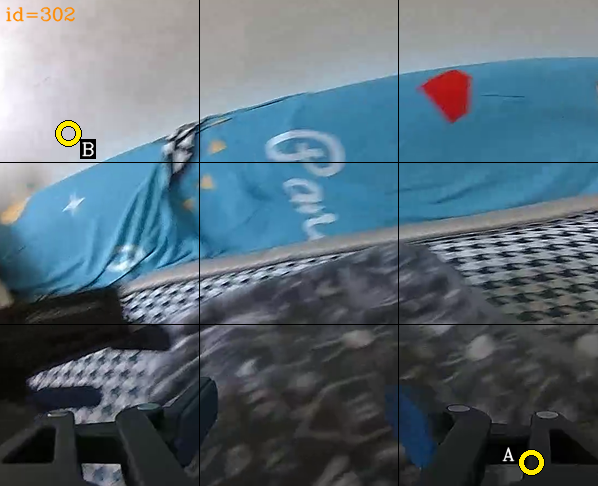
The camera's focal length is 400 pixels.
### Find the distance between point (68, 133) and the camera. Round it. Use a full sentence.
Point (68, 133) sits 56 cm from the camera.

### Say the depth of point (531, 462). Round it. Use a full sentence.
The z-distance from the camera to point (531, 462) is 6 cm.

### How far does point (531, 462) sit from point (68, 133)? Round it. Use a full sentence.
As the crow flies, point (68, 133) to point (531, 462) is 68 cm.

